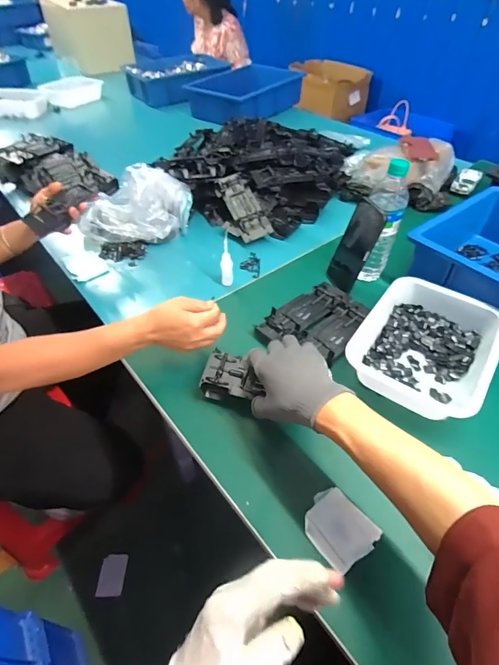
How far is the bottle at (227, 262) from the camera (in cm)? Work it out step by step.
Endpoints: (225, 231), (227, 286)
Real size ~ 11.2 cm
Size in the image = sqrt((227 - 225)**2 + (286 - 231)**2) = 55 px
Focal length ~ 370 px
Depth = focal length * real size / size in the image = 370 * 11.2 / 55 = 75.3 cm
